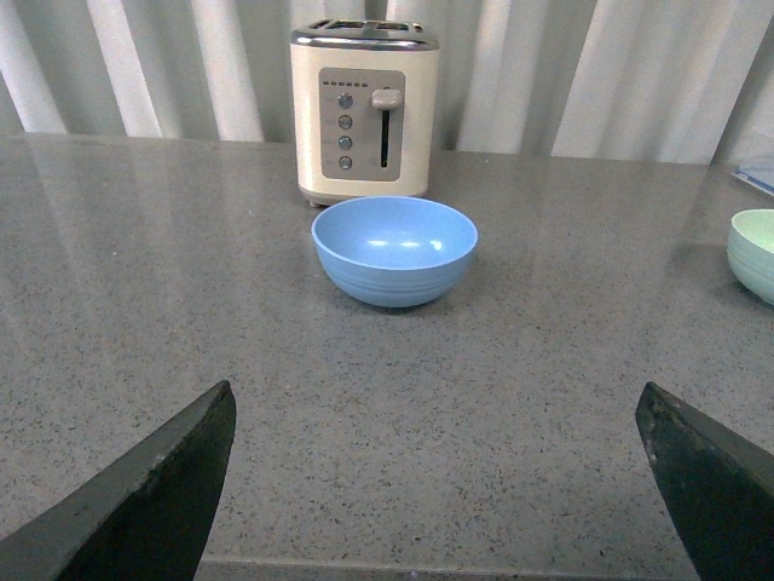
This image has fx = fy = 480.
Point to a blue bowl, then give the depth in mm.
(396, 248), 454 millimetres
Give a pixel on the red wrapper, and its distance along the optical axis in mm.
Not in the image.
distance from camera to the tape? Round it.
Not found.
